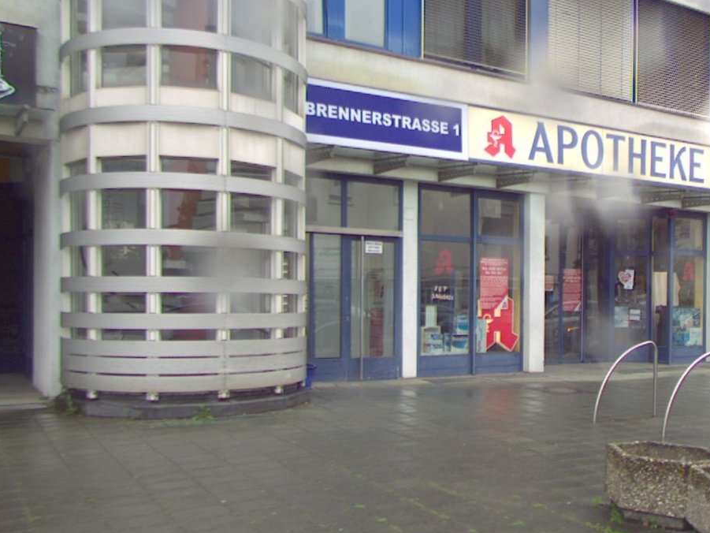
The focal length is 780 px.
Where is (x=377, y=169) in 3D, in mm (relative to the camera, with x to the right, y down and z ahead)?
(356, -1407, 11872)

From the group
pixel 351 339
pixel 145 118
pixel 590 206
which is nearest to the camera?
pixel 145 118

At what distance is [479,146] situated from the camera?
12618 mm

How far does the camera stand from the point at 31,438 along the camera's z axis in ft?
24.3

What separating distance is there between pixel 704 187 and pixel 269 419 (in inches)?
441

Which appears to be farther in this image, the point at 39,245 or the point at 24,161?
the point at 24,161

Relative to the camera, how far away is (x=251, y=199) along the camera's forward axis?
939cm

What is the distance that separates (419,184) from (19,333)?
701 cm

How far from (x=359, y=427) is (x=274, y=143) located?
3320 millimetres

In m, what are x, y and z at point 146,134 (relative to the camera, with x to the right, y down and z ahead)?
(-2.17, -1.33, 8.58)

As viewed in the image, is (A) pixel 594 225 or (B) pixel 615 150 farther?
(A) pixel 594 225

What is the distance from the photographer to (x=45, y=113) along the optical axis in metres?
9.92

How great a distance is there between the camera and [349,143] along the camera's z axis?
35.7 ft

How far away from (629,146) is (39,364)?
10.5m

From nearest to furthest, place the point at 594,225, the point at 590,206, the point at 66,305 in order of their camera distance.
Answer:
the point at 66,305, the point at 590,206, the point at 594,225

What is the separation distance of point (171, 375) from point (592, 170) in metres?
8.67

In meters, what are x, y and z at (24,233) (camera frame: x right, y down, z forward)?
(-5.01, -0.46, 12.58)

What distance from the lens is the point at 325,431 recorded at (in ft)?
24.8

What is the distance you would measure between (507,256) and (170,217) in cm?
600

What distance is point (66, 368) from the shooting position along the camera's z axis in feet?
30.2

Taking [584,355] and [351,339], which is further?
[584,355]

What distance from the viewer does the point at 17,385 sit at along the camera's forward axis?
11.3 m

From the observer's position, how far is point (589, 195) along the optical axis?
14.2 meters
